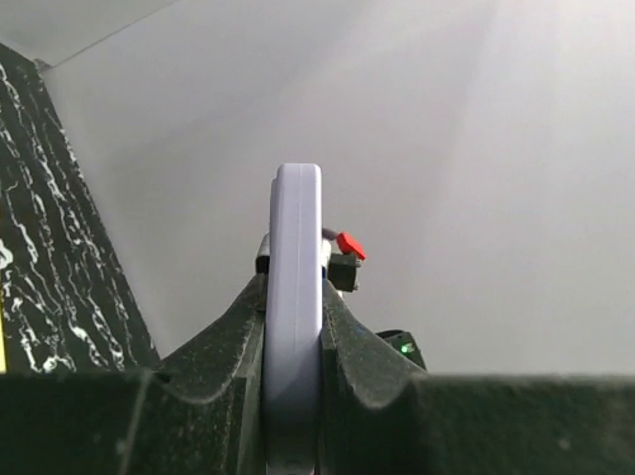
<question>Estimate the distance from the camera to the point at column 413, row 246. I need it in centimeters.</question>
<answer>77.0 centimeters</answer>
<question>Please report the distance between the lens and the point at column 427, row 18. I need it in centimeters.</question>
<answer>77.5 centimeters</answer>
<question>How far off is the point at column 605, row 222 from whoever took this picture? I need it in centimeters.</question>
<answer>73.5 centimeters</answer>
